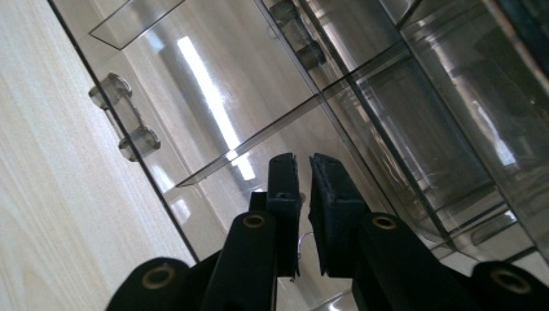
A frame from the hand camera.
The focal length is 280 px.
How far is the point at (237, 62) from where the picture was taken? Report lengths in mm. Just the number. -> 154
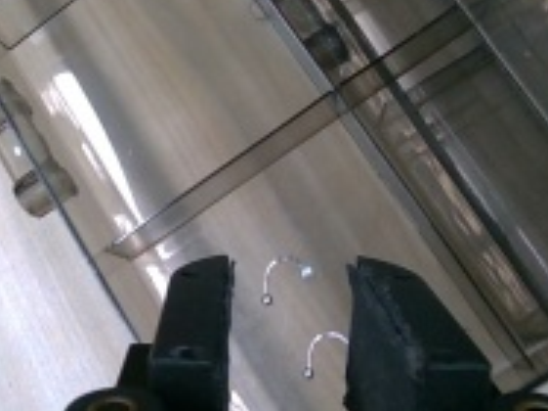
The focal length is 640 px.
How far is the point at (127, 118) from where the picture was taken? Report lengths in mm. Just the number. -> 203
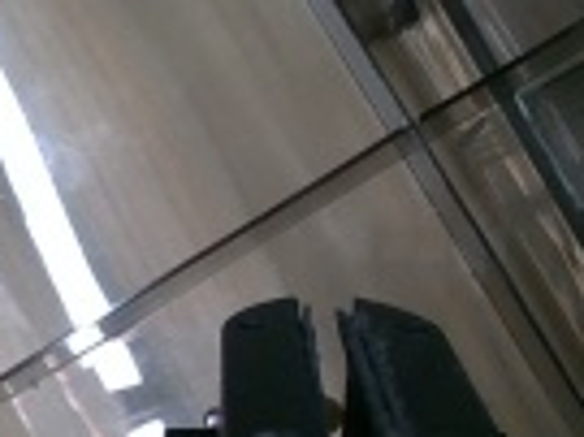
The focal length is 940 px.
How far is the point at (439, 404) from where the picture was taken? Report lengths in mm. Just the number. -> 76
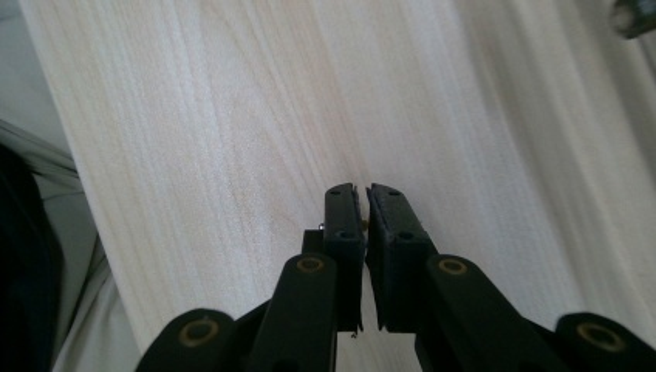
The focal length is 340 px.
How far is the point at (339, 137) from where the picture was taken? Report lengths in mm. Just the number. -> 123
